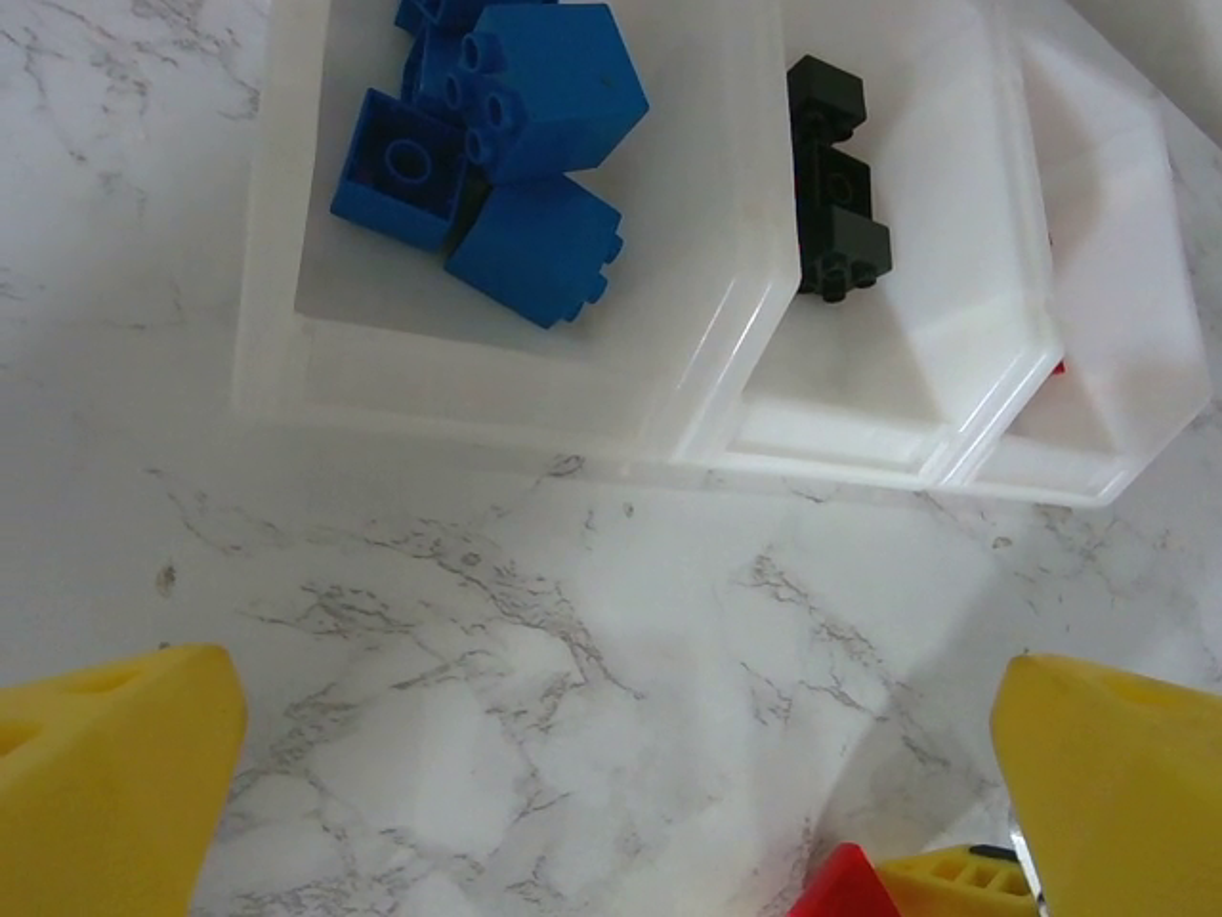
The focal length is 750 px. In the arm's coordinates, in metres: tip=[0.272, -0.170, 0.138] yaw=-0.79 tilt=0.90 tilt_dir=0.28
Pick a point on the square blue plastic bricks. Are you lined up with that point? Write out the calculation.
Square blue plastic bricks: at (516, 134)
Going straight down, the gripper lands at: (372, 659)
Error right in the image ≈ 0.011 m
Error up in the image ≈ 0.130 m
Image right, in the arm's axes = (cos(yaw), sin(yaw)) = (cos(-0.79), sin(-0.79)) = (0.704, -0.710)
Image up, in the arm's axes = (-sin(yaw), cos(yaw)) = (0.710, 0.704)
Move = error right × image right + error up × image up = 0.011 × (0.704, -0.710) + 0.130 × (0.710, 0.704) = (0.100, 0.084) m
Goal = tip + move = (0.272, -0.170) + (0.100, 0.084) = (0.372, -0.086) m
Length of the move = √(0.100² + 0.084²) = 0.131 m
Lined up (within 0.02 m)? 0.131 ≥ 0.02, so no
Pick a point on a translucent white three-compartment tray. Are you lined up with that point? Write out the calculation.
Translucent white three-compartment tray: at (726, 383)
Going straight down, the gripper lands at: (372, 659)
Error right in the image ≈ 0.080 m
Error up in the image ≈ 0.077 m
Image right, in the arm's axes = (cos(yaw), sin(yaw)) = (cos(-0.79), sin(-0.79)) = (0.704, -0.710)
Image up, in the arm's axes = (-sin(yaw), cos(yaw)) = (0.710, 0.704)
Move = error right × image right + error up × image up = 0.080 × (0.704, -0.710) + 0.077 × (0.710, 0.704) = (0.111, -0.003) m
Goal = tip + move = (0.272, -0.170) + (0.111, -0.003) = (0.383, -0.173) m
Length of the move = √(0.111² + (-0.003)²) = 0.111 m
Lined up (within 0.02 m)? 0.111 ≥ 0.02, so no
